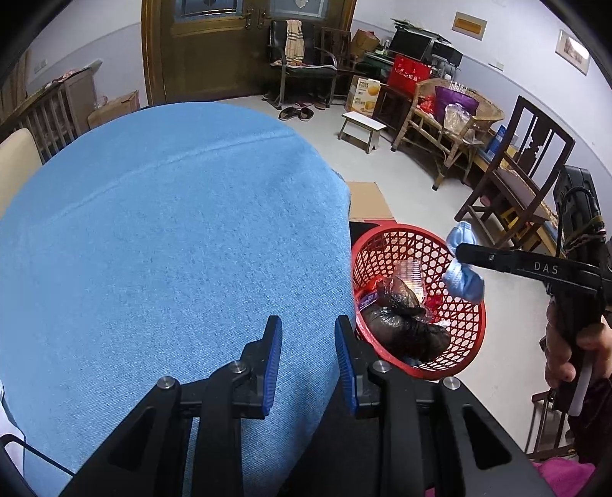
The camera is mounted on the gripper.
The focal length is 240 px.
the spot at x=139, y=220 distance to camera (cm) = 23.8
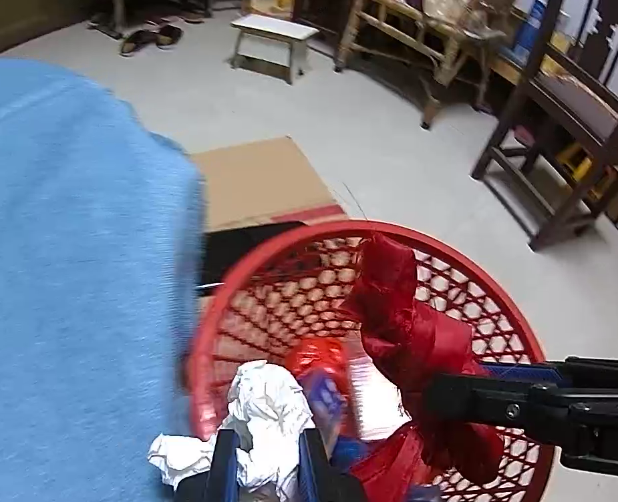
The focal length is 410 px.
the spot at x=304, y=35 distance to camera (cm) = 148.3
